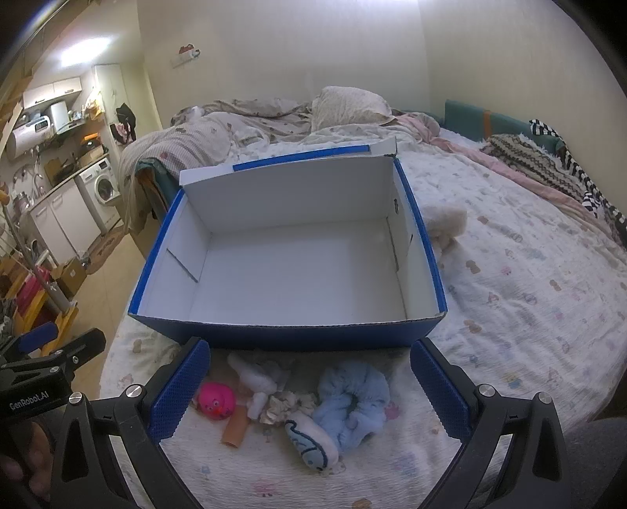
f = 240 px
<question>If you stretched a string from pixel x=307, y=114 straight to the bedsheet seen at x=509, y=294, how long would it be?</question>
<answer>about 1.478 m</answer>
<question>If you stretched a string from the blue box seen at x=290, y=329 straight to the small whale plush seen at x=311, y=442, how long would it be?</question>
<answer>about 0.105 m</answer>
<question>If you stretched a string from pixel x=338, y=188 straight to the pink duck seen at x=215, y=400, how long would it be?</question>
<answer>about 0.327 m</answer>
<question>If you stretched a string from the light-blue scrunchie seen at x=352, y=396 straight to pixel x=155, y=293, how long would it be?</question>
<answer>about 0.272 m</answer>
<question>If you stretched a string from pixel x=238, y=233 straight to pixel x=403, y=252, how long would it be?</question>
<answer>about 0.285 m</answer>
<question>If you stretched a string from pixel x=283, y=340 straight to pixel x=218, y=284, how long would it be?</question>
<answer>about 0.191 m</answer>
